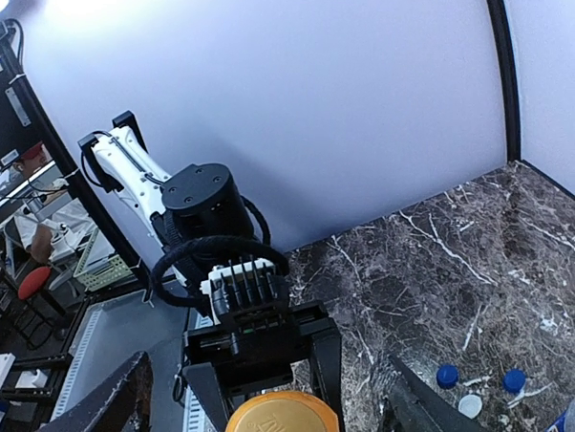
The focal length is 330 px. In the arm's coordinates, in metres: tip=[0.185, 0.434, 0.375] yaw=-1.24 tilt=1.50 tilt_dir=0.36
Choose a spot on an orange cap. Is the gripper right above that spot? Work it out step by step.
Orange cap: pixel (285, 410)
Where the gripper would land: (297, 415)
Offset right in the picture: about -0.004 m
Offset up in the picture: about 0.003 m
Picture right, in the arm's axes = (cos(yaw), sin(yaw)) = (cos(-1.24), sin(-1.24)) = (0.325, -0.946)
Picture up, in the arm's axes = (-sin(yaw), cos(yaw)) = (0.946, 0.325)
Move = offset right * picture right + offset up * picture up = -0.004 * (0.325, -0.946) + 0.003 * (0.946, 0.325) = (0.002, 0.005) m
Goal = tip + move = (0.185, 0.434) + (0.002, 0.005) = (0.187, 0.439) m
Length of the move = sqrt(0.002^2 + 0.005^2) = 0.005 m
Lined up (within 0.02 m)? 0.005 < 0.02, so yes
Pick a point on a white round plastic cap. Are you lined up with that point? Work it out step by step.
White round plastic cap: pixel (470, 405)
Where the gripper would land: (297, 415)
Offset right in the picture: about 0.147 m
Offset up in the picture: about 0.078 m
Picture right, in the arm's axes = (cos(yaw), sin(yaw)) = (cos(-1.24), sin(-1.24)) = (0.325, -0.946)
Picture up, in the arm's axes = (-sin(yaw), cos(yaw)) = (0.946, 0.325)
Move = offset right * picture right + offset up * picture up = 0.147 * (0.325, -0.946) + 0.078 * (0.946, 0.325) = (0.122, -0.114) m
Goal = tip + move = (0.185, 0.434) + (0.122, -0.114) = (0.307, 0.320) m
Length of the move = sqrt(0.122^2 + (-0.114)^2) = 0.167 m
Lined up (within 0.02 m)? 0.167 >= 0.02, so no
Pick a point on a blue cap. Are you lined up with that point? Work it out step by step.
Blue cap: pixel (448, 372)
Where the gripper would land: (297, 415)
Offset right in the picture: about 0.135 m
Offset up in the picture: about 0.135 m
Picture right, in the arm's axes = (cos(yaw), sin(yaw)) = (cos(-1.24), sin(-1.24)) = (0.325, -0.946)
Picture up, in the arm's axes = (-sin(yaw), cos(yaw)) = (0.946, 0.325)
Move = offset right * picture right + offset up * picture up = 0.135 * (0.325, -0.946) + 0.135 * (0.946, 0.325) = (0.172, -0.084) m
Goal = tip + move = (0.185, 0.434) + (0.172, -0.084) = (0.357, 0.350) m
Length of the move = sqrt(0.172^2 + (-0.084)^2) = 0.191 m
Lined up (within 0.02 m)? 0.191 >= 0.02, so no
